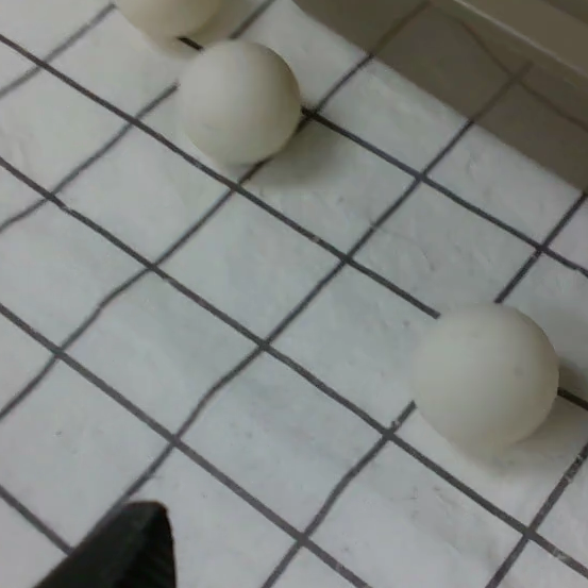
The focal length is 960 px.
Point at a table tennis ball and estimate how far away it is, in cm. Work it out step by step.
Location: (486, 364)
Endpoints: (433, 324), (536, 427)
Size in the image = √((536 − 433)² + (427 − 324)²) = 146 px
Actual size ≈ 3.9 cm
Depth = focal length × actual size / size in the image = 960 × 3.9 / 146 = 25.6 cm
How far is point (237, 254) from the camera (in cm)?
31.4
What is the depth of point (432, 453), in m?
0.275
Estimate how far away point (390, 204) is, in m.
0.321
